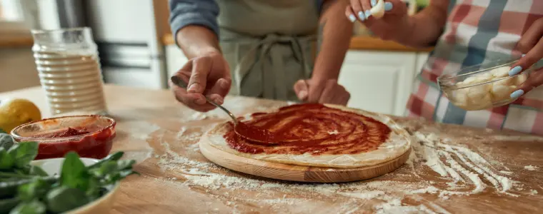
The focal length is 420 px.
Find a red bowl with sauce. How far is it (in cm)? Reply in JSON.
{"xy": [69, 135], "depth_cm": 58.0}
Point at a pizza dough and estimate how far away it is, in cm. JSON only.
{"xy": [323, 159], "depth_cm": 55.8}
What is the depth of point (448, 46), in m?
0.852
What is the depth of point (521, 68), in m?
0.594
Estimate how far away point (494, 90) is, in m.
0.620
